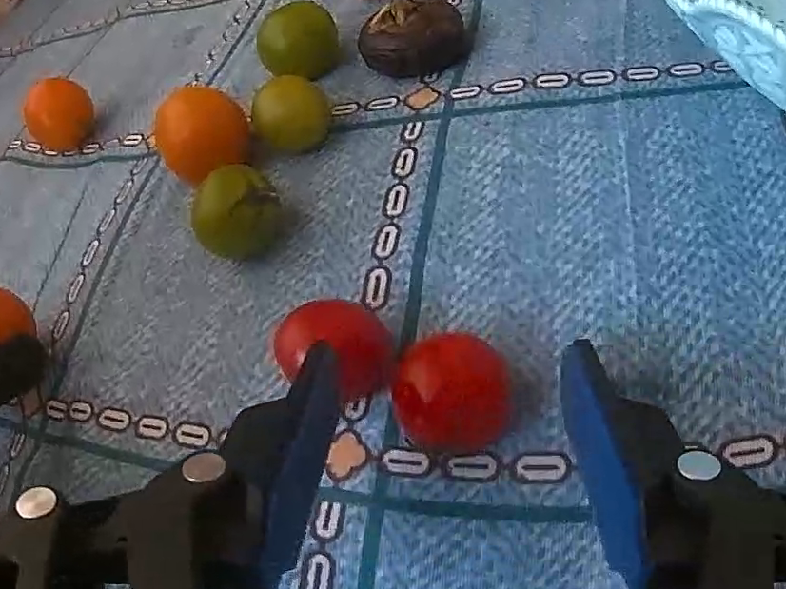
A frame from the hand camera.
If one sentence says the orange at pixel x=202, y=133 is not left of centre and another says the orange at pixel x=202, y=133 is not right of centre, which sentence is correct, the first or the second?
The second.
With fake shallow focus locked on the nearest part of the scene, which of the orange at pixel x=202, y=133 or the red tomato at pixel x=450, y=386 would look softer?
The orange.
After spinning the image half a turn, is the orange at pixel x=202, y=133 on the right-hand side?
Yes.
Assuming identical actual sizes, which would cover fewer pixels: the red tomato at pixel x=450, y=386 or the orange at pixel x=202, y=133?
The orange.
